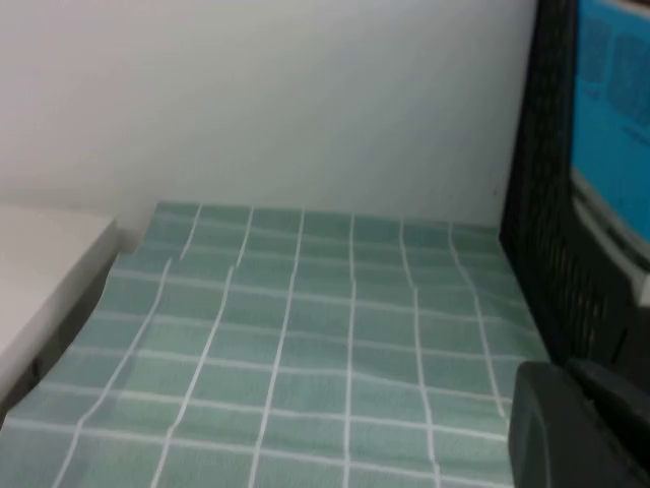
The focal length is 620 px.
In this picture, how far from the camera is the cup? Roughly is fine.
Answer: I can't spot any cup.
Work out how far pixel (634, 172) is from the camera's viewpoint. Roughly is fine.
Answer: approx. 353 millimetres
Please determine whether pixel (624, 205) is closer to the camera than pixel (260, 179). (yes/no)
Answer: yes
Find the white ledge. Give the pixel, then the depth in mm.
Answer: (41, 275), 506 millimetres
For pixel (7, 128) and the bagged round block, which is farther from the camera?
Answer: I don't see the bagged round block anywhere in the frame.
